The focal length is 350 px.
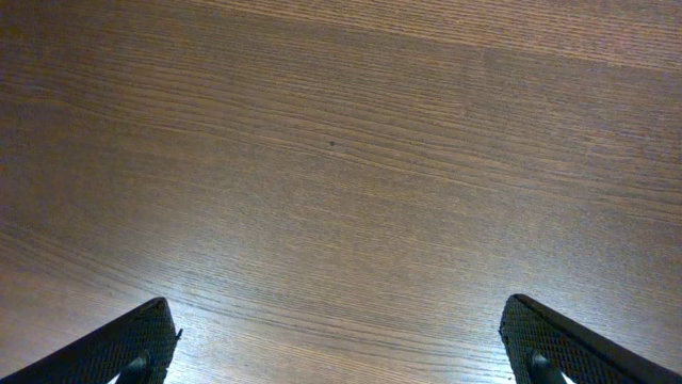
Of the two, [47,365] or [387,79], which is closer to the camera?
[47,365]

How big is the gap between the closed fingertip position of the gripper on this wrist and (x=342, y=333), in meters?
0.235

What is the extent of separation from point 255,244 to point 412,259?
139 mm

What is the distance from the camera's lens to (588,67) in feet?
0.823

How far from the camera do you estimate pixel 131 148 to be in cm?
31.5

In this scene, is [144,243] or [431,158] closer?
[431,158]

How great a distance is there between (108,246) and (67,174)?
0.079 metres

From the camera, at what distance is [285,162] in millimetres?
296

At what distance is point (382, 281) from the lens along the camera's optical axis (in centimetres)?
29.8

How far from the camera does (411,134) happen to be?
0.277 meters

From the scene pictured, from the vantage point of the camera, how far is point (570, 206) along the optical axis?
267 mm

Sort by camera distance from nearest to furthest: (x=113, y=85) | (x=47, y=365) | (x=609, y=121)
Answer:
(x=47, y=365) < (x=609, y=121) < (x=113, y=85)

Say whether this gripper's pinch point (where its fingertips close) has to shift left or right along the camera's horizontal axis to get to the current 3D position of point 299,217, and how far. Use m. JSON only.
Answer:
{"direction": "left", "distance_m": 0.036}

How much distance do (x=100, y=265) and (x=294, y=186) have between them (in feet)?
0.711

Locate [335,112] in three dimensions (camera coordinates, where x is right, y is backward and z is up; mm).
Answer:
(-6, -283, 66)

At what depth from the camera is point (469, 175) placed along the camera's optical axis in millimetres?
275

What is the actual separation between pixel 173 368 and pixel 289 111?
281 millimetres

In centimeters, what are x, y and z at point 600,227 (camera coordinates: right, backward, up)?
(20.0, -26.6, -2.7)

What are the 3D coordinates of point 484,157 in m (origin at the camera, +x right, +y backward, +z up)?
(0.111, -0.271, 0.028)

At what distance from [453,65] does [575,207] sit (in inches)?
5.72

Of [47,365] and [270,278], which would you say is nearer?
[47,365]

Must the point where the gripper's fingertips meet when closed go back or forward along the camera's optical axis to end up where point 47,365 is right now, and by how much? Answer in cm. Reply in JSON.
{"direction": "back", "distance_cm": 3.5}

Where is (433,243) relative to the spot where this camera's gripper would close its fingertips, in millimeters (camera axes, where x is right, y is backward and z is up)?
(76, -192, -8)

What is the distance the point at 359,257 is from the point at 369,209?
43 millimetres

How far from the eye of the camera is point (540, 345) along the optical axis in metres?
0.079

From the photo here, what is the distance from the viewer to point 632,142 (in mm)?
254

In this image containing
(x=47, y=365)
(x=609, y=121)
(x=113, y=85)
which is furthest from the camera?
(x=113, y=85)
